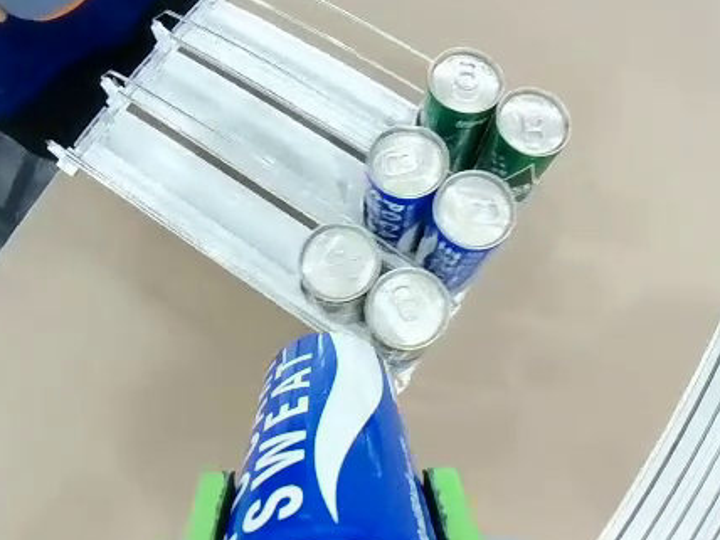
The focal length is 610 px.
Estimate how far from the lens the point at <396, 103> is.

approx. 0.537m

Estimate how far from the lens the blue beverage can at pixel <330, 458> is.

approx. 0.124m

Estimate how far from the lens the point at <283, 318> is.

approx. 0.500m

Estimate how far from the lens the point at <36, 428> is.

approx. 0.474m

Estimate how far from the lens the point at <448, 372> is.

approx. 0.490m

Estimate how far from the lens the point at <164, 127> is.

approx. 0.536m

